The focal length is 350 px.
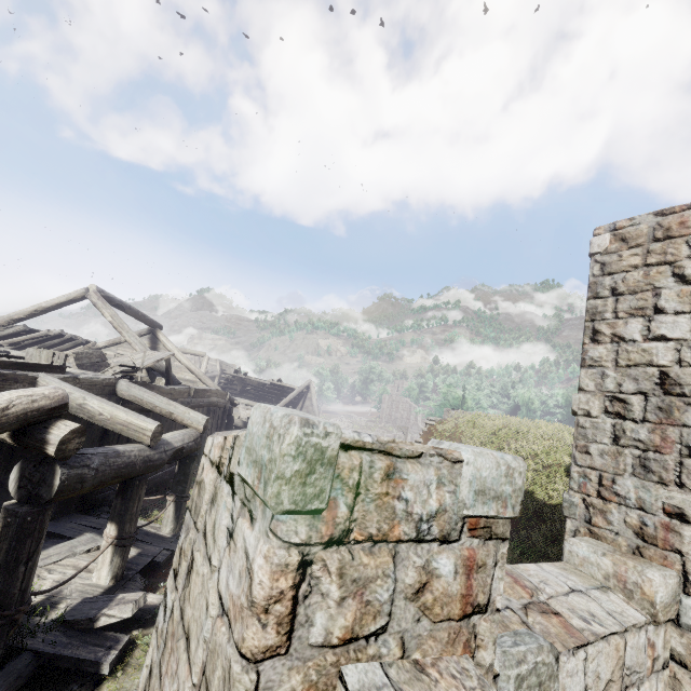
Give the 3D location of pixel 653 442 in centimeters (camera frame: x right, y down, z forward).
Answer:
(355, 111, 398)

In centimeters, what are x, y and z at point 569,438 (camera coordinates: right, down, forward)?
(679, 283, 1048)

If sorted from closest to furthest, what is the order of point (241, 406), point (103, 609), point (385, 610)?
point (385, 610) → point (103, 609) → point (241, 406)

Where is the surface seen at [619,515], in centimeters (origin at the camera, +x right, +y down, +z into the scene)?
(322, 200, 406)

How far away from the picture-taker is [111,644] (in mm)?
4480

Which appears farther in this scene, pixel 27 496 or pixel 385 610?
pixel 27 496

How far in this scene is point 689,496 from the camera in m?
3.63

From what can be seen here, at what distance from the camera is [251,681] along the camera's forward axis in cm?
105

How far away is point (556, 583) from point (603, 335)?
10.4 feet

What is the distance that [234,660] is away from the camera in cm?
109

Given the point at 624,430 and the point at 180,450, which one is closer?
the point at 624,430

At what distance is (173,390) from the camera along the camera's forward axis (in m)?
11.7

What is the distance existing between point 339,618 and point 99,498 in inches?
390

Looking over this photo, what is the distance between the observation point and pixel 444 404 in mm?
45875

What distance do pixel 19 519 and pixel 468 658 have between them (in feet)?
15.7

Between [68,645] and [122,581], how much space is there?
1568 mm

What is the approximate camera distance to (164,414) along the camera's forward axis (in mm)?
8461

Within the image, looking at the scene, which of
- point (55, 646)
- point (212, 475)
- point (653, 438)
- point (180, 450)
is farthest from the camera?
point (180, 450)

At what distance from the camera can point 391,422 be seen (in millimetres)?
67062

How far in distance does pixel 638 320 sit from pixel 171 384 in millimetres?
12987

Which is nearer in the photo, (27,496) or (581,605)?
(581,605)

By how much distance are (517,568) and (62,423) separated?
534 cm

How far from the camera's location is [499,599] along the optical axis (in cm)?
167
